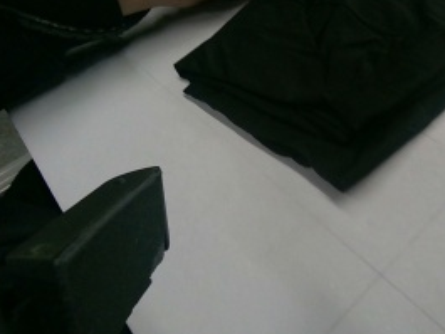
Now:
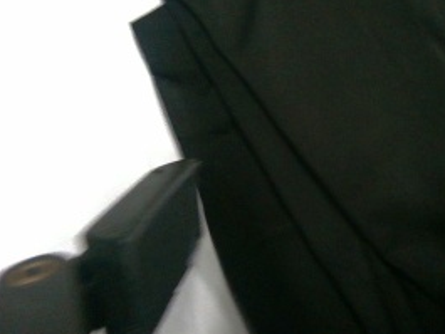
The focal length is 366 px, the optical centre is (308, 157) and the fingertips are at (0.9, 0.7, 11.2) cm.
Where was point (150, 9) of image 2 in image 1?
[187, 85]
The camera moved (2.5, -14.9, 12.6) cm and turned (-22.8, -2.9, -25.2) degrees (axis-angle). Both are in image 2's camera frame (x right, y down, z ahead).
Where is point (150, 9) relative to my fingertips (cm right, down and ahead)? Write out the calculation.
Match in image 1: (187, 85)
Lens distortion: small
Corrected for the turn = (187, 85) rotated by (22.8, 2.9, 25.2) degrees = (270, -136)
Disparity in y = -136 - 9 = -145 px
Pixels from centre = -136 - 157 = -293 px
Depth = (focal length · move down - pixels from centre · move ahead) / disparity = (366 · (-14.9) - (-293) · 12.6) / (-145) = (-5453.4 - (-3691.8)) / (-145) = -1761.6 / (-145) = 12.1 cm
Right of the camera = (x - centre x) · depth / focal length = (150 - 308) · 12.1 / 366 = -5.2 cm
Down from the camera = (y - centre y) · depth / focal length = (9 - 157) · 12.1 / 366 = -4.9 cm
Offset = (right, down, depth) - fingertips = (-5.2, -4.9, 12.1) - (0.9, 0.7, 11.2) = (-6.1, -5.6, 0.9) cm
Between the fingers? no
